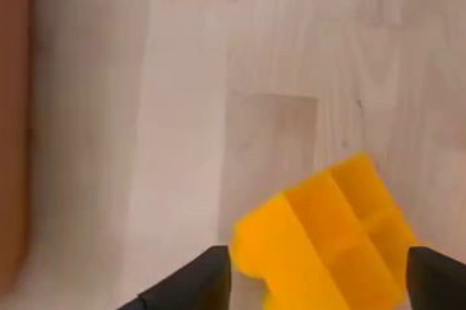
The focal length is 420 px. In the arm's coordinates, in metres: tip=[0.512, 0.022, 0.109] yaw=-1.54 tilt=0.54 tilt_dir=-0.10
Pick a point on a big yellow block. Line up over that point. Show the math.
Big yellow block: at (323, 241)
Going straight down, the gripper lands at: (301, 273)
Offset right in the image ≈ 0.008 m
Offset up in the image ≈ 0.012 m
Image right, in the arm's axes = (cos(yaw), sin(yaw)) = (cos(-1.54), sin(-1.54)) = (0.031, -1.000)
Image up, in the arm's axes = (-sin(yaw), cos(yaw)) = (1.000, 0.031)
Move = offset right × image right + offset up × image up = 0.008 × (0.031, -1.000) + 0.012 × (1.000, 0.031) = (0.012, -0.008) m
New position = tip + move = (0.512, 0.022) + (0.012, -0.008) = (0.524, 0.014) m
Length of the move = √(0.012² + (-0.008)²) = 0.014 m
Lined up before the move (within 0.02 m)? 0.014 < 0.02, so yes
